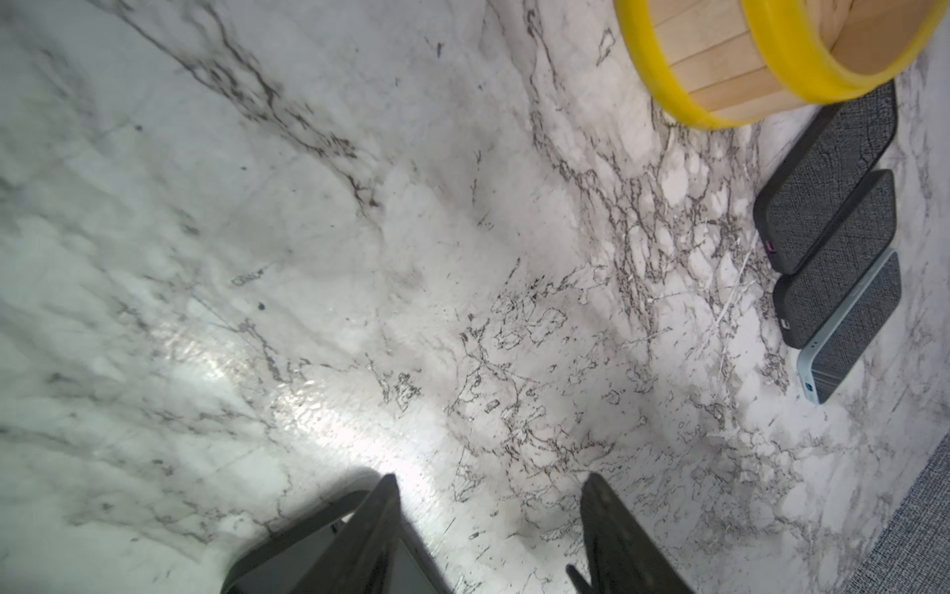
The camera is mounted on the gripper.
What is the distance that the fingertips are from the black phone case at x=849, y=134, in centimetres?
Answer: 34.5
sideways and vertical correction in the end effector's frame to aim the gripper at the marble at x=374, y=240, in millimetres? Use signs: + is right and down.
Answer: [-46, -48]
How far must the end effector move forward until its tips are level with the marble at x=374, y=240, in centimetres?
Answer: 7.5
